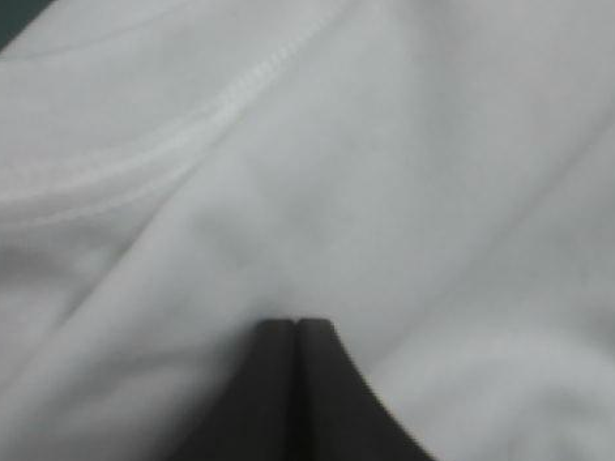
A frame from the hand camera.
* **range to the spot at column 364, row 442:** 0.08 m
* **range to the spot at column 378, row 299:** 0.13 m
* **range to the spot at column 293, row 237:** 0.12 m
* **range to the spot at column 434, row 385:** 0.14 m
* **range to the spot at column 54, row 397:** 0.11 m
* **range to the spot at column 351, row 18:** 0.12 m
